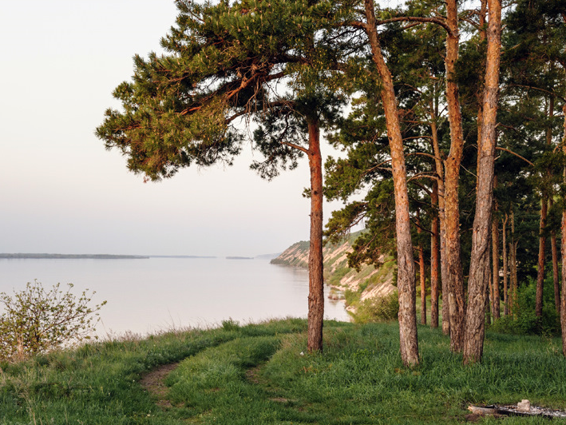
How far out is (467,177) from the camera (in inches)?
843

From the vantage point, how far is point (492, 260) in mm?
25633

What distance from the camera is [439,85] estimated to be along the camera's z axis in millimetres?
16609

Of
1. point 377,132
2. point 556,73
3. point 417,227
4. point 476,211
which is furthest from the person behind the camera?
point 417,227

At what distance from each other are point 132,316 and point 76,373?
30.8m

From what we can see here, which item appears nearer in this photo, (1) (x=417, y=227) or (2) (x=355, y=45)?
(2) (x=355, y=45)

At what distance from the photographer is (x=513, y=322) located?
898 inches

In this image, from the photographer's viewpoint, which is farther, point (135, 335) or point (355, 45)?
point (135, 335)

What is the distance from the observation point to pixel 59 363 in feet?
32.3

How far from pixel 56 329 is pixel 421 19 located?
13946mm

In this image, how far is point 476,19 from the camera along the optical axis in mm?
14448

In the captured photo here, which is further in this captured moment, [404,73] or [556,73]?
[404,73]

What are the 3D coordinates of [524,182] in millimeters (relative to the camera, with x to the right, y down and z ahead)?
(10586, -1313, 17840)

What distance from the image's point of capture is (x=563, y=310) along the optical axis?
10803 millimetres

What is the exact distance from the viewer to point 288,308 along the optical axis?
4797 centimetres

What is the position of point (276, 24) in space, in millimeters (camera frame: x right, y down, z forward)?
(-118, -3791, 8377)

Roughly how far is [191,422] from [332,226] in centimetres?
1291

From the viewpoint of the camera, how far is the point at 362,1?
10185 mm

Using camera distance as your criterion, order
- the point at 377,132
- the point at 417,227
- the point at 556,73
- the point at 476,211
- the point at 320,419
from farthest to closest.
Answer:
the point at 417,227 > the point at 377,132 > the point at 556,73 > the point at 476,211 > the point at 320,419

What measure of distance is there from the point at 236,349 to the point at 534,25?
1273 cm

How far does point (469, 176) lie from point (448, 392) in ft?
51.9

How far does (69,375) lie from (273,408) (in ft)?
13.5

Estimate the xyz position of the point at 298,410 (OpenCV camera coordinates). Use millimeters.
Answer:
(275, 3443, 7325)
